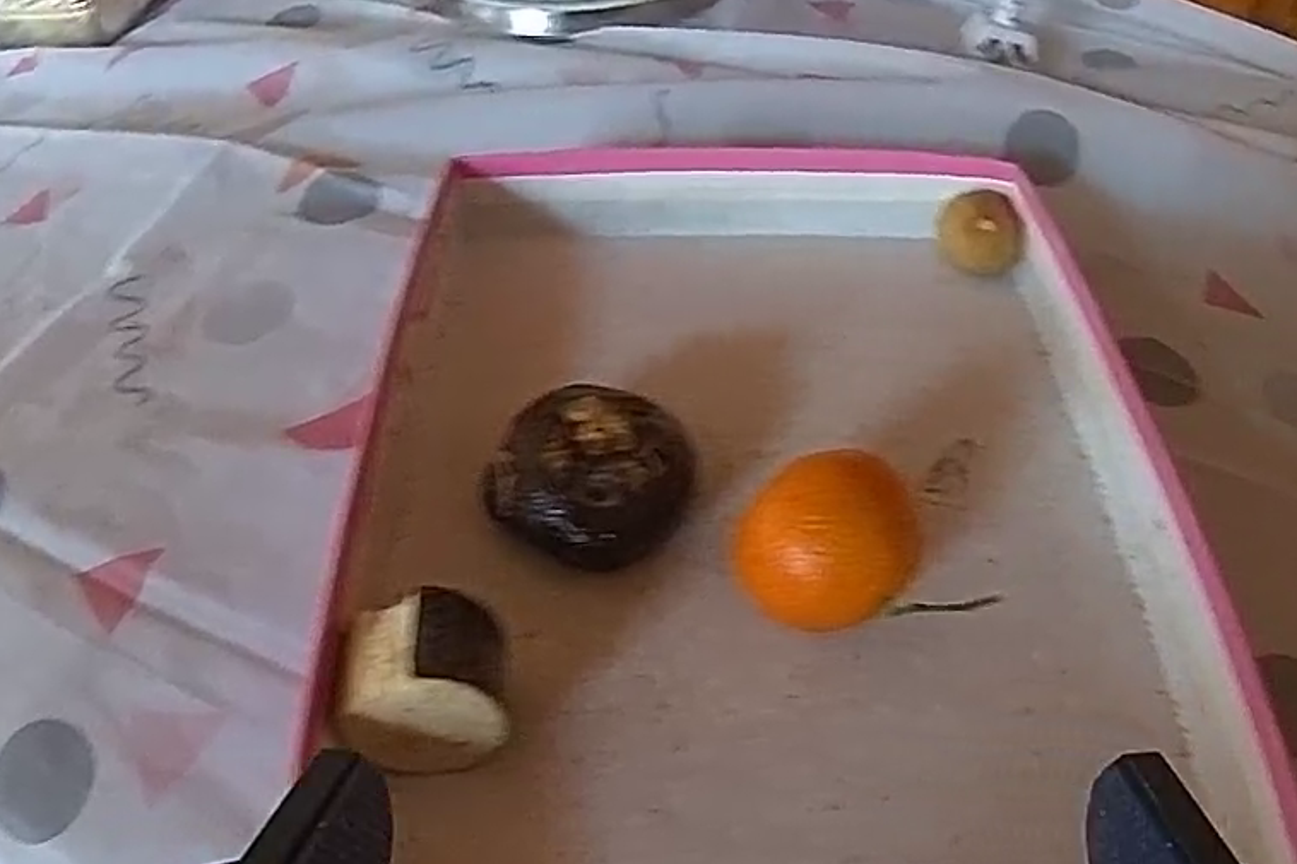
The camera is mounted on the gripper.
Question: To grab the small yellowish fruit located at <979, 226> from the side while staying clear of the dark fruit located at <589, 474>, approach from its left or right side, camera's view?
Answer: right

Question: Suppose the robot is aiming for the dark fruit located at <589, 474> but is positioned above the small yellowish fruit located at <979, 226> by mistake. To fix this, should it move left or right?
Answer: left

